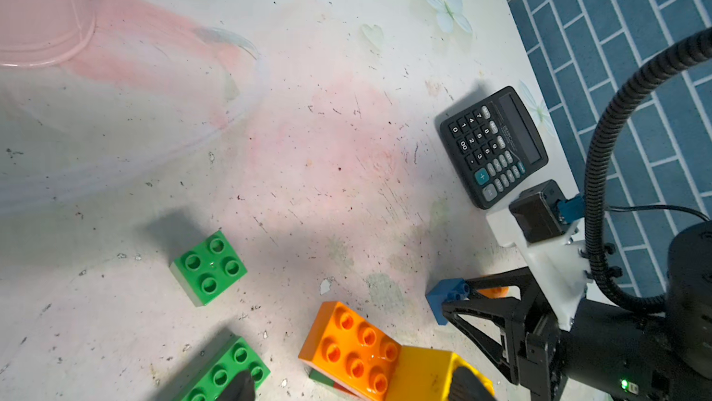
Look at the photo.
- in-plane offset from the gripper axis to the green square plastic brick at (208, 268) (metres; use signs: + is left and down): 0.09, 0.04
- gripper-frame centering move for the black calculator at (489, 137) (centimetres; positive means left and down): -18, 5
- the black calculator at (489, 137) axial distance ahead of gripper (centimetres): 35
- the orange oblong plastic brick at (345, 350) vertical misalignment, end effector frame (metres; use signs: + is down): 0.06
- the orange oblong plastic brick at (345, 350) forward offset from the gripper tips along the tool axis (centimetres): 5
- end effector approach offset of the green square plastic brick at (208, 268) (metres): 0.09
